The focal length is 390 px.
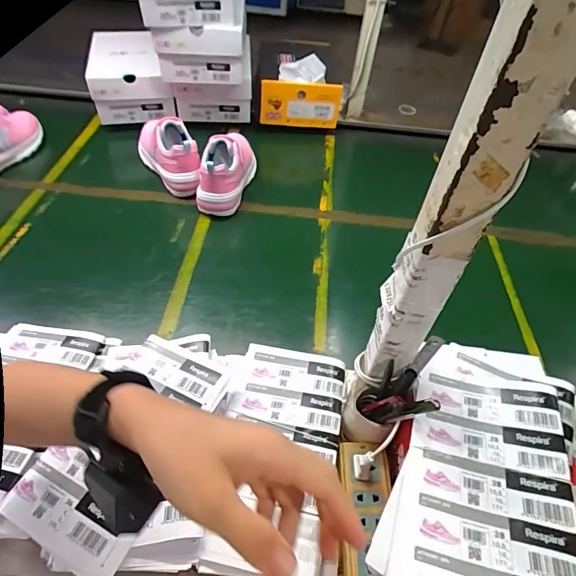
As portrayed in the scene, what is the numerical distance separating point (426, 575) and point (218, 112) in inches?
39.75

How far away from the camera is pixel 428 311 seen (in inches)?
14.09

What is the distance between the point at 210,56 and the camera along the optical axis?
85.3cm

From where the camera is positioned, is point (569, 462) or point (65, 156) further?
point (65, 156)

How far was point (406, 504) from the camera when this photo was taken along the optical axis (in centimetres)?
35.2

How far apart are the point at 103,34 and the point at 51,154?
1.190 feet

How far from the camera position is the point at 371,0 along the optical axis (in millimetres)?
894

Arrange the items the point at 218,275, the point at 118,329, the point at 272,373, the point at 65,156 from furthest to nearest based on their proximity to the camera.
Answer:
1. the point at 65,156
2. the point at 218,275
3. the point at 118,329
4. the point at 272,373

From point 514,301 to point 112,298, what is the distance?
69.5cm

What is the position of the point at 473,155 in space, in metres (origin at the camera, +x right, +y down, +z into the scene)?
(0.117, -0.084, 0.248)

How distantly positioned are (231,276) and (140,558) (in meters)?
0.424

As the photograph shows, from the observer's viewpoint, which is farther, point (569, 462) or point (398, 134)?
point (398, 134)

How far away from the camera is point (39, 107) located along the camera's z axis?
42.05 inches

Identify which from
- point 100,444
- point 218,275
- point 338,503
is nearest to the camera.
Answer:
point 338,503

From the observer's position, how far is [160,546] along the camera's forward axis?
384 millimetres

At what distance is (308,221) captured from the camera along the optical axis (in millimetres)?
837

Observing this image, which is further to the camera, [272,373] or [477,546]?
[272,373]

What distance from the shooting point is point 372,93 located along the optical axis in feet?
3.420

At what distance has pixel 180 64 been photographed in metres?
0.873

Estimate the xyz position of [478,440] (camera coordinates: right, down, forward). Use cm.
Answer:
(18.9, 15.2, 38.8)

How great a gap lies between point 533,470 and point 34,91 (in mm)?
1390

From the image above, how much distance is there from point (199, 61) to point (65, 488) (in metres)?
0.849

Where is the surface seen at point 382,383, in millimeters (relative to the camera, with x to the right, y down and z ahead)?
(108, 109, 448)
